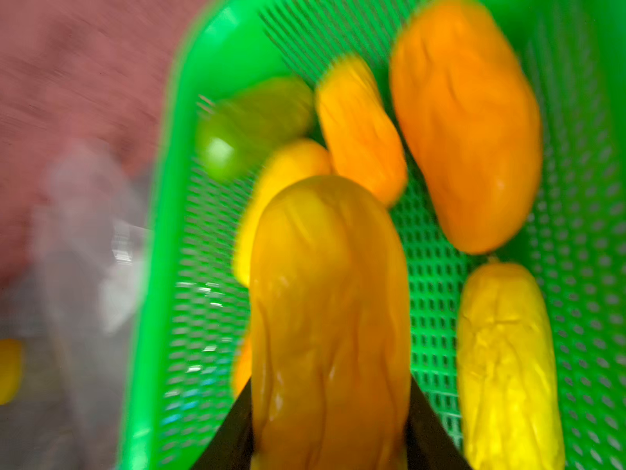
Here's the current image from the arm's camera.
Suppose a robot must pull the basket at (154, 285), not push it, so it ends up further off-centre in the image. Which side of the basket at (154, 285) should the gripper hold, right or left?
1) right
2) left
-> 2
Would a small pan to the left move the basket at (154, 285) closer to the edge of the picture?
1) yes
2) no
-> 2
